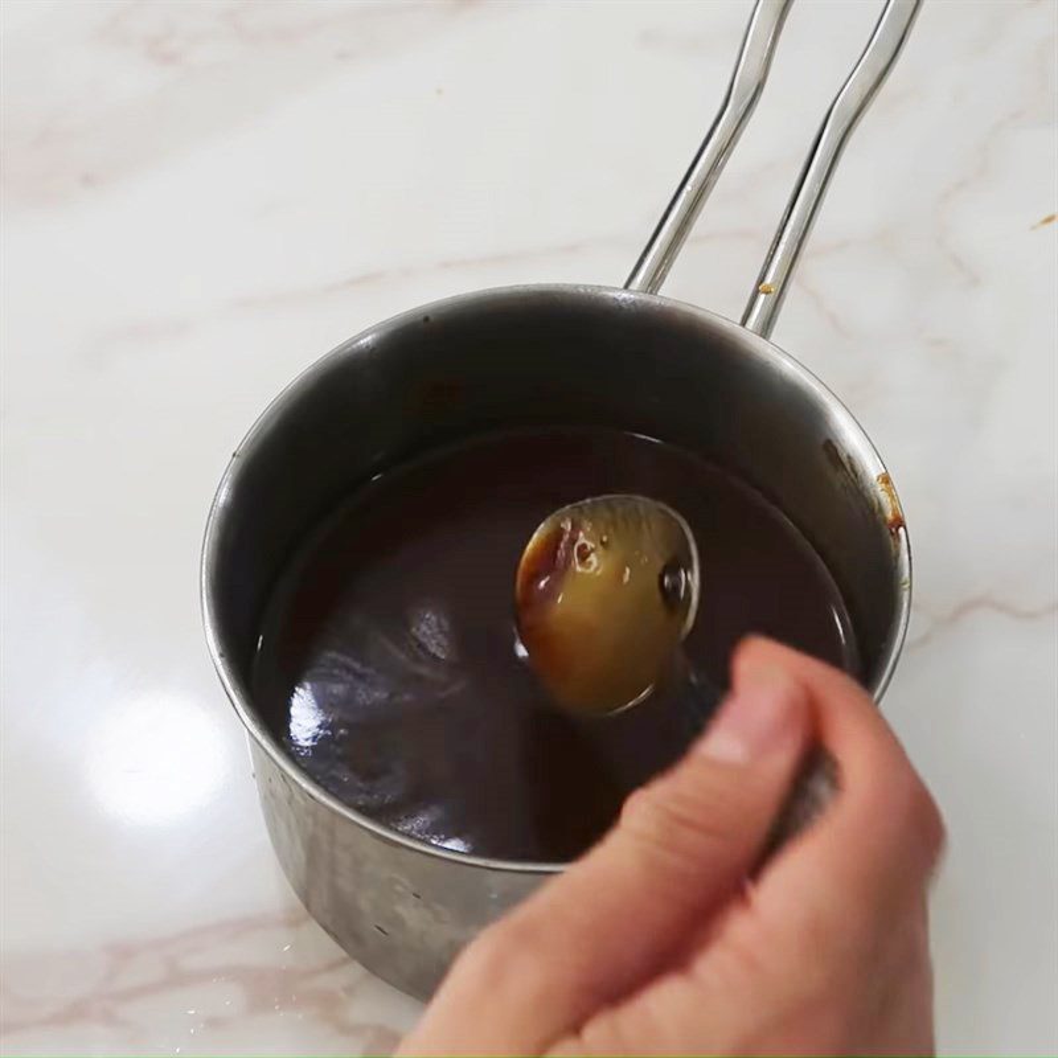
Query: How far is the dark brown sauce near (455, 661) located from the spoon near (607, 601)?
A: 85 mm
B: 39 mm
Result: B
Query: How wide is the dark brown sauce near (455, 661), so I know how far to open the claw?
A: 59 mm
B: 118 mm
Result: B
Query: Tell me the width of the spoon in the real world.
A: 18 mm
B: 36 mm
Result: B
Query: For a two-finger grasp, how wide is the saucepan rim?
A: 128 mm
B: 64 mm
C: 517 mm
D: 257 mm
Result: A
